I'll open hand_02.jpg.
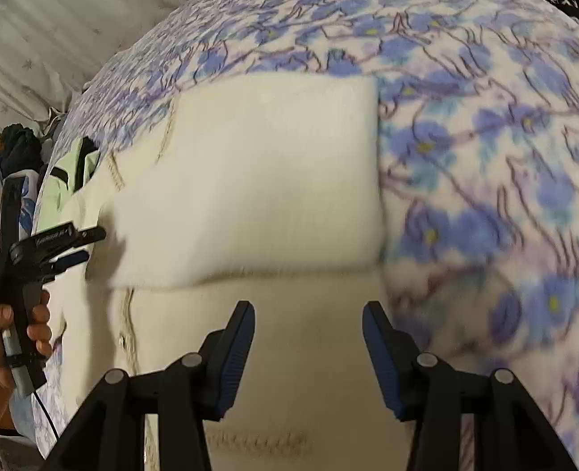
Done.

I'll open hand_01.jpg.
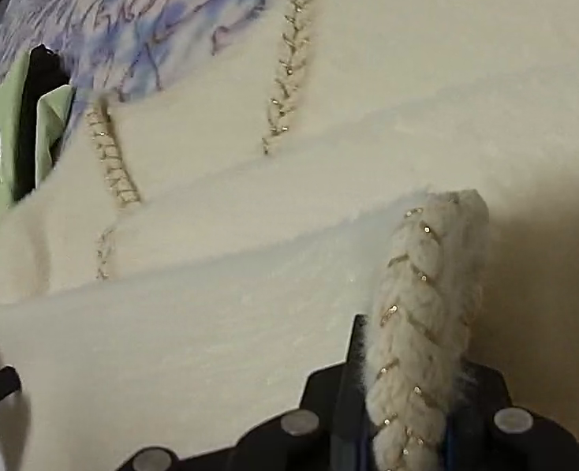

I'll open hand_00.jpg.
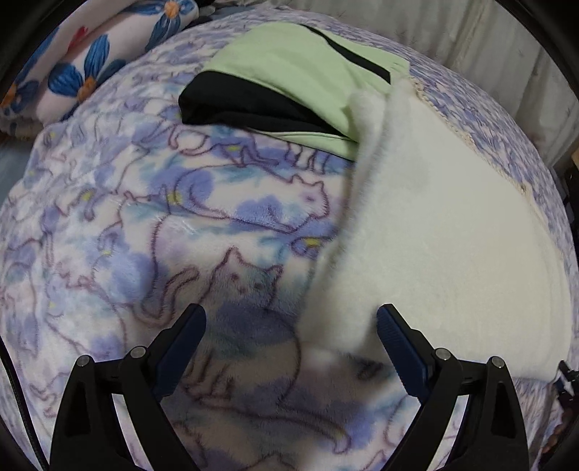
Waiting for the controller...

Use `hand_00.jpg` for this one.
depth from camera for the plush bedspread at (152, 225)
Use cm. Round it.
It's 14 cm away.

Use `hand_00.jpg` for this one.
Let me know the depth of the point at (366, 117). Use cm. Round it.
Depth: 17 cm.

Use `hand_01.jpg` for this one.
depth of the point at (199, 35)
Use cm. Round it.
26 cm from the camera.

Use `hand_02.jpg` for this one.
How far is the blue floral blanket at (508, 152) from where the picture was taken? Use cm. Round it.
Roughly 16 cm.

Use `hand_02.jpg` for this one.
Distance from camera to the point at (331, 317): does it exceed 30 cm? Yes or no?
No.

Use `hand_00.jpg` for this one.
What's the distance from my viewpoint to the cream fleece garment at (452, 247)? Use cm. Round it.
15 cm from the camera.

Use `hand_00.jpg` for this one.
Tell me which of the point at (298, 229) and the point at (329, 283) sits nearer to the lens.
Pretty sure it's the point at (329, 283).

